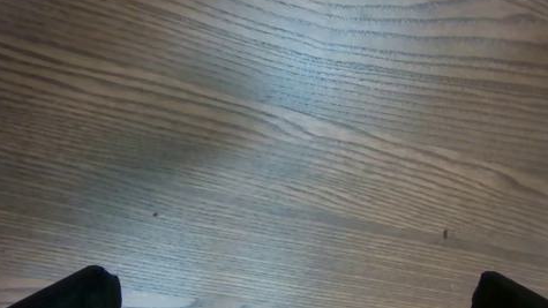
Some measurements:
Operator: quick q: pixel (383,276) under 50 cm from the cam? Write 1 for yes and 0 for no.
Robot: 1
Operator: quick q: pixel (365,172) under 20 cm from the cam? Write 1 for yes and 0 for no.
Robot: 0
Operator: quick q: pixel (173,181) under 10 cm from the cam? Write 1 for yes and 0 for no.
Robot: 0
Operator: quick q: pixel (501,237) under 79 cm from the cam? Write 1 for yes and 0 for no.
Robot: 1
Operator: quick q: pixel (235,189) under 60 cm from the cam? Write 1 for yes and 0 for no.
Robot: 1
Operator: quick q: pixel (533,267) under 50 cm from the cam? Write 1 for yes and 0 for no.
Robot: 1
Operator: what is distance of pixel (351,53) to the camera
Robot: Roughly 26.4 cm.
Operator: Please determine how far apart pixel (501,237) and pixel (235,189) are.
Robot: Roughly 24.9 cm.
